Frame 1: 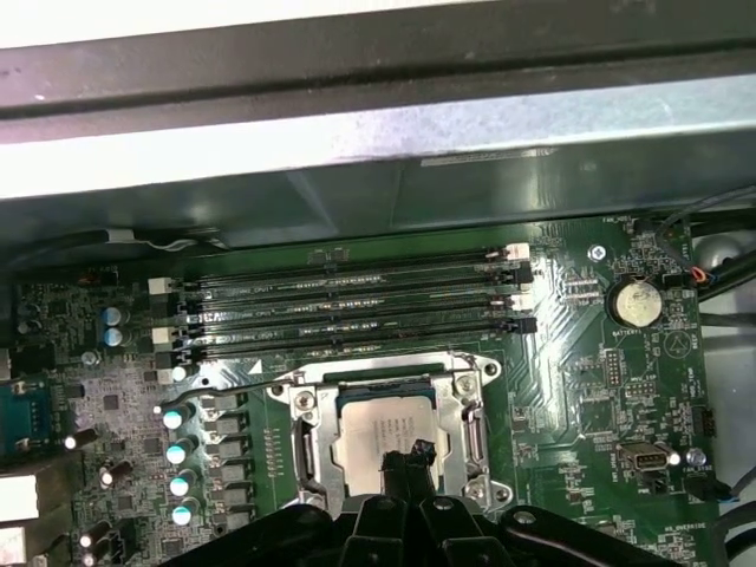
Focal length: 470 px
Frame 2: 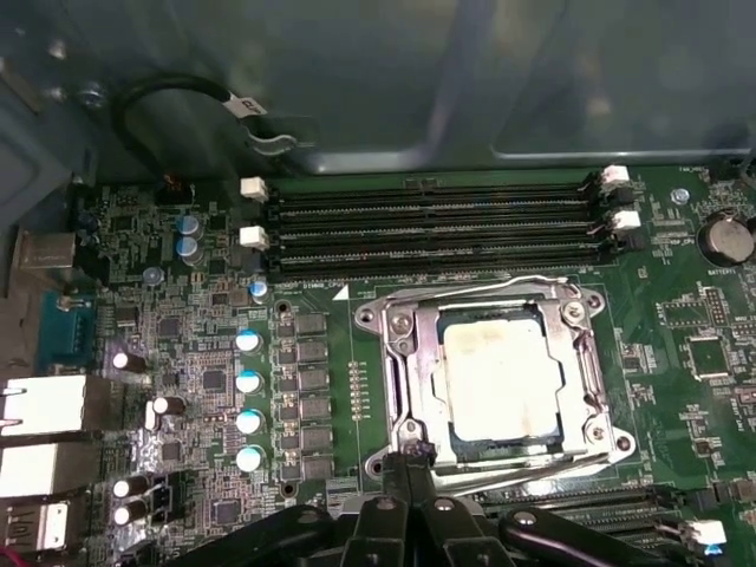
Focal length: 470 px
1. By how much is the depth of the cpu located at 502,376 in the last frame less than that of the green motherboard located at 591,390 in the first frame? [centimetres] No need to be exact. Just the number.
3
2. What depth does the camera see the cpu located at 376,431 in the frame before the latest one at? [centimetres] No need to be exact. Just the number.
20
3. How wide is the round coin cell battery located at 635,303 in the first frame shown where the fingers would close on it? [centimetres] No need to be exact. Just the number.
2
